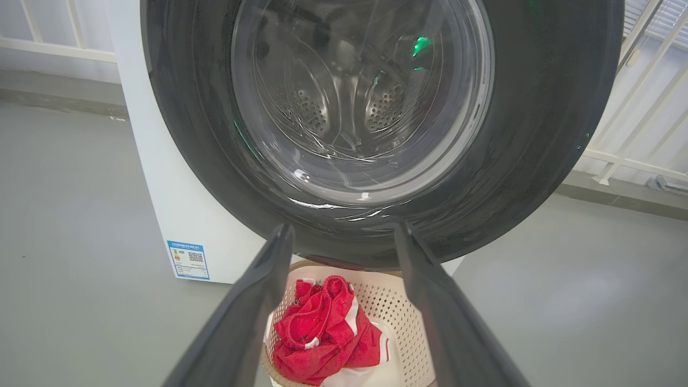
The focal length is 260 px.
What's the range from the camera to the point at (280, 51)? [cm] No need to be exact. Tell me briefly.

I'd say 34 cm.

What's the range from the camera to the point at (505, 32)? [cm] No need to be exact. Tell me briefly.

I'd say 27 cm.

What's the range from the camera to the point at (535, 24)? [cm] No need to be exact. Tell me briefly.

I'd say 25 cm.

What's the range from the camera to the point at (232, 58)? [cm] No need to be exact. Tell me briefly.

I'd say 32 cm.

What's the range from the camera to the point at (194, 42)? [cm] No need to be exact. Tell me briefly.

I'd say 29 cm.

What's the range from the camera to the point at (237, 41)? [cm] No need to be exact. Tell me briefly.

I'd say 31 cm.

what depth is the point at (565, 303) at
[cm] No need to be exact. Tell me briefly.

The camera is 71 cm from the point at (565, 303).

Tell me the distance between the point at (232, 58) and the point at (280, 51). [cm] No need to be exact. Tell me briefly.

About 6 cm apart.

